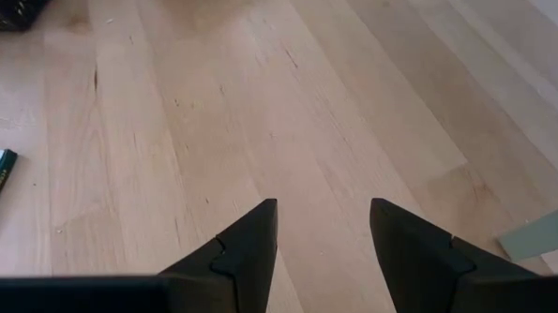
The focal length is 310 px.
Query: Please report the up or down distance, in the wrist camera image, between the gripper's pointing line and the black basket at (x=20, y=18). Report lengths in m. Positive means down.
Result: -0.082
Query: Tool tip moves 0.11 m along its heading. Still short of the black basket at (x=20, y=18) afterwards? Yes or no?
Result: yes
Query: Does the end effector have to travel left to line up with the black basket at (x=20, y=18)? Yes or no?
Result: yes
